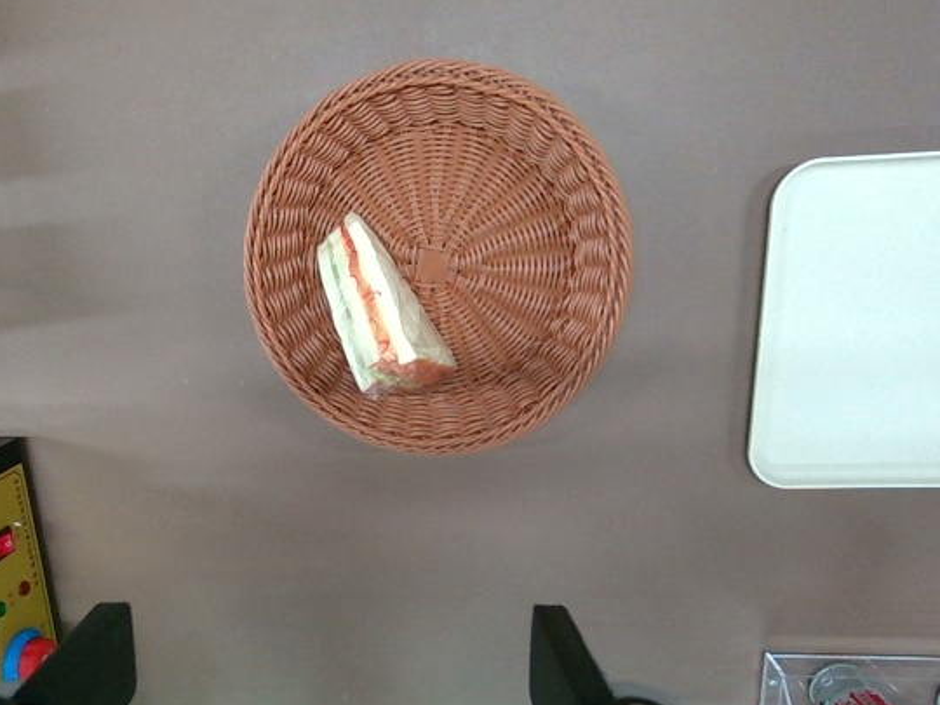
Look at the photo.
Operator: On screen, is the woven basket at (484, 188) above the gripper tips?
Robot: yes
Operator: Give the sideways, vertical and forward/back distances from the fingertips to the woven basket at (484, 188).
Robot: 3.5 inches right / 6.0 inches up / 15.4 inches forward
